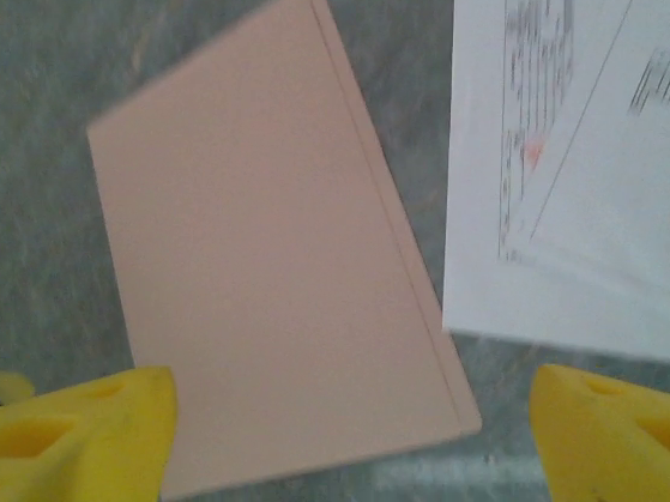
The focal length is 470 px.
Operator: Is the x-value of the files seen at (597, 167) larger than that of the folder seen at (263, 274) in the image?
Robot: Yes
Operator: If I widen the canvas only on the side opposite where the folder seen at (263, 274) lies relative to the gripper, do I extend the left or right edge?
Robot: Right
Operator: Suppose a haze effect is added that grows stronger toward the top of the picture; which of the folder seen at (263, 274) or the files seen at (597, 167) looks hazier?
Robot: The files
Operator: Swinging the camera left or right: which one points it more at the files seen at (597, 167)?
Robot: Right
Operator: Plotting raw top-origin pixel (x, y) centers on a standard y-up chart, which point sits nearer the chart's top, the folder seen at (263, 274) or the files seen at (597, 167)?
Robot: The folder
